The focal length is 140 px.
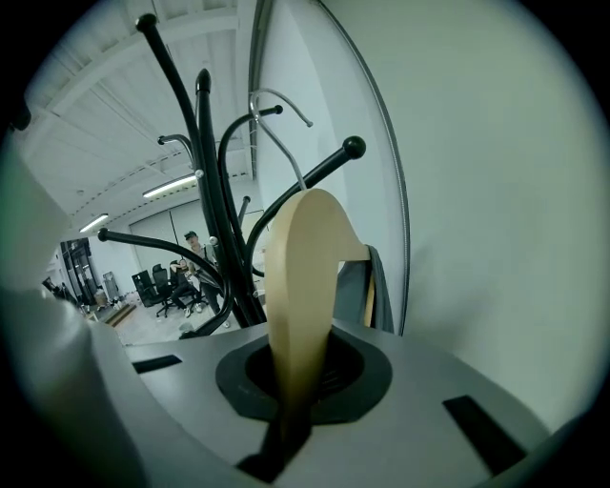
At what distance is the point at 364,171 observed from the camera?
351mm

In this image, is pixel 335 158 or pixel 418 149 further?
pixel 418 149

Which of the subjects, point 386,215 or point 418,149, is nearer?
point 418,149

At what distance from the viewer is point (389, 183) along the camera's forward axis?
35.5 cm

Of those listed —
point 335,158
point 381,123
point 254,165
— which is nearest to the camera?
point 335,158

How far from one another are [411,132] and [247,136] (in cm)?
226.0

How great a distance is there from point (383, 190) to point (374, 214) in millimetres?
76

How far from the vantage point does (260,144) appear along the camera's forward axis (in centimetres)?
165.5

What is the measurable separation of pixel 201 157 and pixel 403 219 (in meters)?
0.46

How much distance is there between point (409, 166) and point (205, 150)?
430 millimetres

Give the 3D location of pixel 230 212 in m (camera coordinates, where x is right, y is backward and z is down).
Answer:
(-0.113, -0.198, -0.046)

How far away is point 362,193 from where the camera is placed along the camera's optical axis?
36.7cm

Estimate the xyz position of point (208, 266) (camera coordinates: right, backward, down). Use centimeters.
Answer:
(-14.8, -19.3, 3.6)

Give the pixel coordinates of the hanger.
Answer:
(300, 287)

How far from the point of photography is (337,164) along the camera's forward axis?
0.456 feet

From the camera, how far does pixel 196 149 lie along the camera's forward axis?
15.5cm

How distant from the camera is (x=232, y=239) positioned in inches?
7.60

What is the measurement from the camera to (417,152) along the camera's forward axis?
0.26 meters
